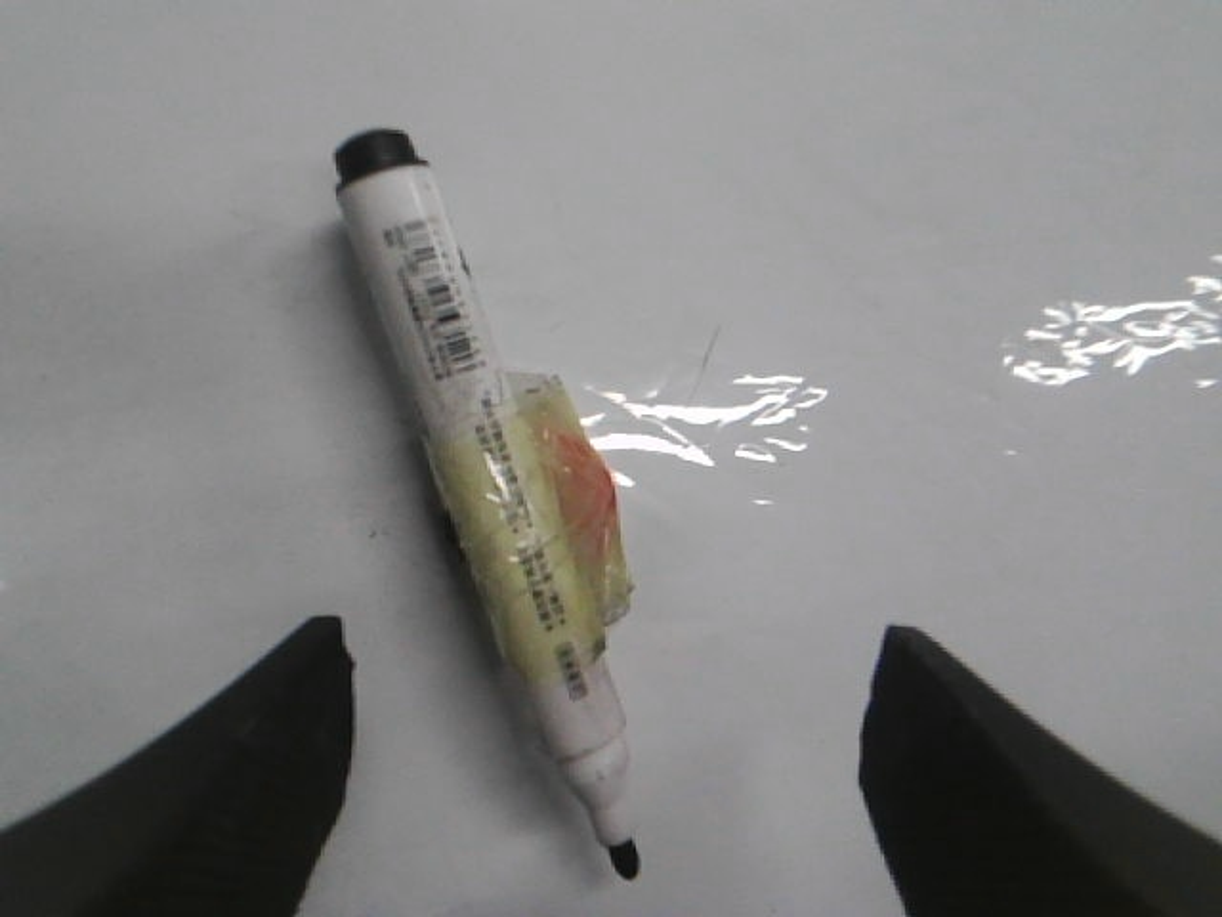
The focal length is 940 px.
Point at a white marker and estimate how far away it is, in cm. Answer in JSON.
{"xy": [478, 461], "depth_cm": 15.4}
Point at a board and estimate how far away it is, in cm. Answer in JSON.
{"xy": [955, 211], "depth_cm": 19.5}
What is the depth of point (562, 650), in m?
0.16
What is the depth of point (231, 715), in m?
0.09
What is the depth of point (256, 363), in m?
0.17
